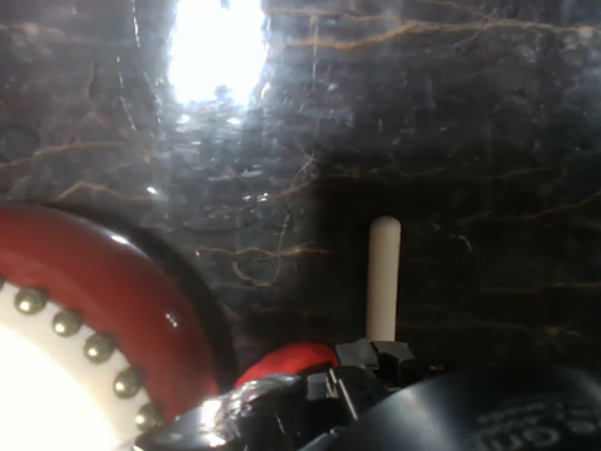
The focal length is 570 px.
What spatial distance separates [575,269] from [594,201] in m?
0.036

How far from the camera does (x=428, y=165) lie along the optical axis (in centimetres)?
28.1

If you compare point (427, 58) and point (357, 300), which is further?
point (357, 300)

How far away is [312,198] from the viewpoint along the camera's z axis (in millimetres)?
282

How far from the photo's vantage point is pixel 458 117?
0.277 m

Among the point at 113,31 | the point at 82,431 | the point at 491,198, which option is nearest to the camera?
the point at 82,431

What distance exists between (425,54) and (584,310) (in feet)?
0.504

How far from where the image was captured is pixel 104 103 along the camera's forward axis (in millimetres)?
269

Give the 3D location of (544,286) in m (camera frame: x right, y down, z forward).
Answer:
(0.124, 0.031, 0.295)

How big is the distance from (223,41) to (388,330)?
0.163m

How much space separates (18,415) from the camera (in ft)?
0.582

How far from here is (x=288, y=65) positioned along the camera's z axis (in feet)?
0.883

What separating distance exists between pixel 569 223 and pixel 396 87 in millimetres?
110

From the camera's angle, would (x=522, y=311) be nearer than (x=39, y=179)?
No

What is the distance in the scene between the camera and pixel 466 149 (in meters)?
0.280

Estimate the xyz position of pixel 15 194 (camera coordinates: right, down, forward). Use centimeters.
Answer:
(-14.1, -1.5, 27.5)

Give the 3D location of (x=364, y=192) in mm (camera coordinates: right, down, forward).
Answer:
(32, -16, 282)

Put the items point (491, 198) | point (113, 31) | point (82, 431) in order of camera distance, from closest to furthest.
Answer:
point (82, 431) → point (113, 31) → point (491, 198)

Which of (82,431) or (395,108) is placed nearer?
(82,431)

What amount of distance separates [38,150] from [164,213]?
0.222 ft

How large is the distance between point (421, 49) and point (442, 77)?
0.054 feet

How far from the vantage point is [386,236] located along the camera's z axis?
0.911ft

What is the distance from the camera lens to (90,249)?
214 millimetres
